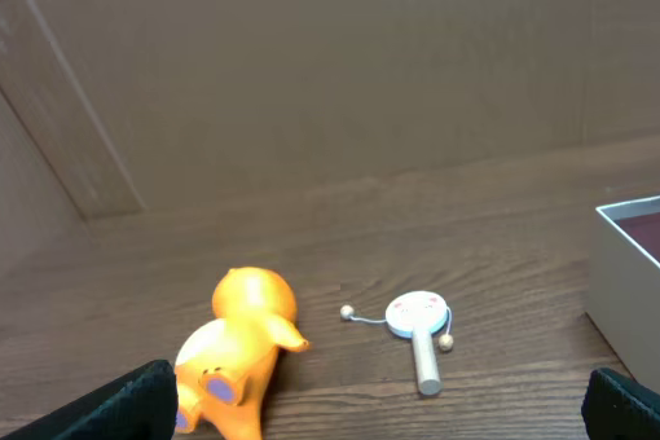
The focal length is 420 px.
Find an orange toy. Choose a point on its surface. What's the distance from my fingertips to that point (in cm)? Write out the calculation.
Where the fingertips would meet: at (380, 382), depth ≈ 9.5 cm
Orange toy: at (228, 355), depth ≈ 24.7 cm
Ahead = object depth - fingertip depth = 24.7 - 9.5 = 15.2 cm
Right of the fingertips ≈ -9.1 cm
Down from the fingertips ≈ 3.8 cm
Straight-line distance = sqrt(ahead^2 + right^2 + down^2) = sqrt(15.2^2 + (-9.1)^2 + 3.8^2) = 18.1 cm
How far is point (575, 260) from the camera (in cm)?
37.2
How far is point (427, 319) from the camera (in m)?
0.326
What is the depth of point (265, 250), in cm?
48.8
